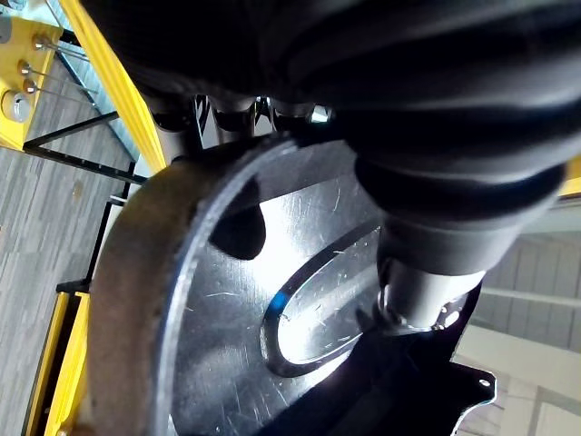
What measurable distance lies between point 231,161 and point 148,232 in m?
0.031

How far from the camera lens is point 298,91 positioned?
0.069m

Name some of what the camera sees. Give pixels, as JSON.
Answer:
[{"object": "housing", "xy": [228, 318]}]

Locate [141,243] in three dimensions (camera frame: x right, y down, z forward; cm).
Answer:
(-4.5, 0.5, 7.9)

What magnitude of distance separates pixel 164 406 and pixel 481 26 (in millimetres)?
106

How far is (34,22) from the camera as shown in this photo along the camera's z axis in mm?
800

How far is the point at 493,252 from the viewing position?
7.5 centimetres

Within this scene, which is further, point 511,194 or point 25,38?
point 25,38

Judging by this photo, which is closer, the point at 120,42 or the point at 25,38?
the point at 120,42

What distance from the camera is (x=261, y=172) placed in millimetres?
89

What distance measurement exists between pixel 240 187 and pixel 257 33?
0.124 ft

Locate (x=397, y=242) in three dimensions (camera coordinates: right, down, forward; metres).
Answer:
(0.032, 0.005, 0.086)

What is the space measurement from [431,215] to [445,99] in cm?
2.7

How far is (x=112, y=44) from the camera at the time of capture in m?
0.070

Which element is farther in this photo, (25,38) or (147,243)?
(25,38)

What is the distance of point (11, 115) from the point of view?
82.3 cm

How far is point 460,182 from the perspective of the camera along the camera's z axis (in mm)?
62

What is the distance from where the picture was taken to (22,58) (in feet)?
2.613
